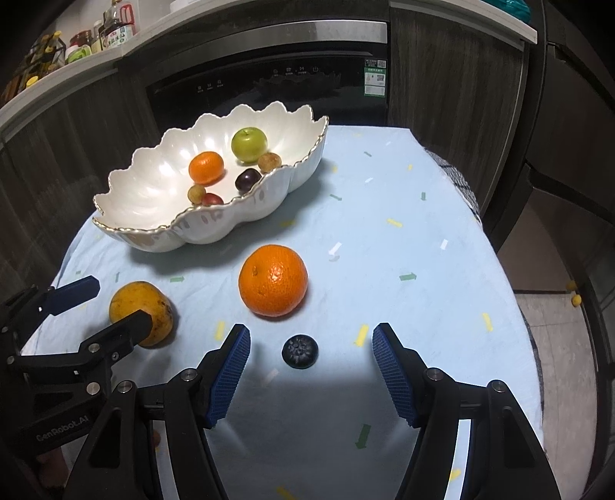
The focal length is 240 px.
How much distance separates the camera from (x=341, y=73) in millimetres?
356

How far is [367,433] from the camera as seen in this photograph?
4.12 inches

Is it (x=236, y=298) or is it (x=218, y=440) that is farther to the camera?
(x=236, y=298)

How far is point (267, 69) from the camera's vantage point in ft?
1.181

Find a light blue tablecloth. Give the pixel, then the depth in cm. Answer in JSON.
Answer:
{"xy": [403, 307], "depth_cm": 15.2}

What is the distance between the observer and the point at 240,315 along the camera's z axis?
161 mm

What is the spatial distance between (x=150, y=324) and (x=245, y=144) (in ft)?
0.762

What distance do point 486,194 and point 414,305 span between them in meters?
0.590

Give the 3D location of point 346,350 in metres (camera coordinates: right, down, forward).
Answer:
(0.022, 0.053, 0.138)

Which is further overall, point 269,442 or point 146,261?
point 146,261

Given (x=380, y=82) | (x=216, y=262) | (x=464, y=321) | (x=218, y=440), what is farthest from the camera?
(x=380, y=82)

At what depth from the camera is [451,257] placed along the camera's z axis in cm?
17.2

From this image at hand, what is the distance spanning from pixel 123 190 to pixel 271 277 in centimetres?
25.7

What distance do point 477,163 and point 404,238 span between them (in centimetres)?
47.9

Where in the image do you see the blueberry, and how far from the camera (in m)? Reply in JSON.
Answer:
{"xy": [300, 351], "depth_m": 0.131}

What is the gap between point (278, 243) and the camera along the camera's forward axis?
202mm

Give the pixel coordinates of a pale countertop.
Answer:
(153, 37)

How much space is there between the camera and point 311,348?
13.2 centimetres

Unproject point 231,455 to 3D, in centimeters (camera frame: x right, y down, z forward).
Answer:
(-4.6, 11.1, 9.8)

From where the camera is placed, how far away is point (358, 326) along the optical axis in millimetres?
148
